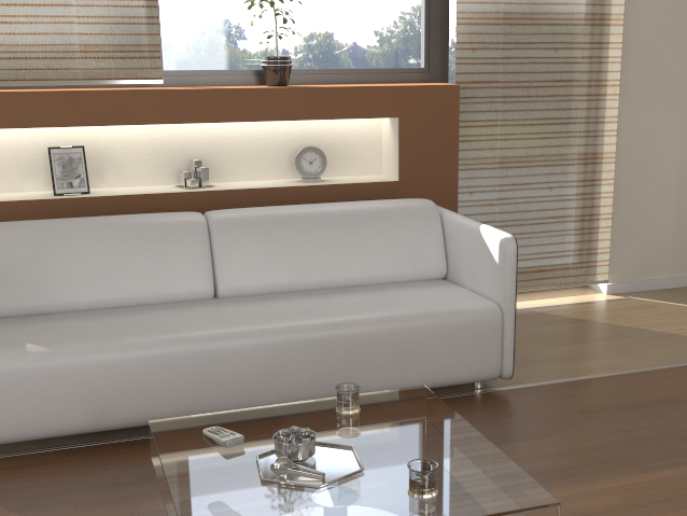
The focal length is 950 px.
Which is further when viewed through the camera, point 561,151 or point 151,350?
point 561,151

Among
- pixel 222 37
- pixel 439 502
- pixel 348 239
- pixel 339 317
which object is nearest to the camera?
pixel 439 502

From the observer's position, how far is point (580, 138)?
5192 mm

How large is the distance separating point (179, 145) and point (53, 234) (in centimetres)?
103

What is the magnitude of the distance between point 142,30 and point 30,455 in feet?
6.59

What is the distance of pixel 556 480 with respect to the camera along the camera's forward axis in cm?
309

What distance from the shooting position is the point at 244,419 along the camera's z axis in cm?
288

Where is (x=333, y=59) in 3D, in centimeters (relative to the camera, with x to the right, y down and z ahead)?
(-5, -102, 498)

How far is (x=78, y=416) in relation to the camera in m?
3.38

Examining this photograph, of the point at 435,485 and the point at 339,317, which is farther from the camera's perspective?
the point at 339,317

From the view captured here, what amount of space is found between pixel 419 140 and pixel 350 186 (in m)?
0.42

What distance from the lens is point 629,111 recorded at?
17.3 feet

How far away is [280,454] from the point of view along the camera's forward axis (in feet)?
8.38

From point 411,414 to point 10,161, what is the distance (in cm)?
256

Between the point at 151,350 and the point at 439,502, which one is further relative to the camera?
the point at 151,350

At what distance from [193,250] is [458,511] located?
2055mm

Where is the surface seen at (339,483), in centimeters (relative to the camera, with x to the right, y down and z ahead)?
(-1, 58, 244)

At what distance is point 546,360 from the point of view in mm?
4306

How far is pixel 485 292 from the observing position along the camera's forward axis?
3969mm

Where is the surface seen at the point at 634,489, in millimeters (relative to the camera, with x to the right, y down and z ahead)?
(943, 749, 3012)

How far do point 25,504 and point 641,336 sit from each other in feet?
9.76

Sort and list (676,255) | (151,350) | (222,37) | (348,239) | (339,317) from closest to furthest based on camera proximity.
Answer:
1. (151,350)
2. (339,317)
3. (348,239)
4. (222,37)
5. (676,255)

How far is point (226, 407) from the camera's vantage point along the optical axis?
11.6 ft
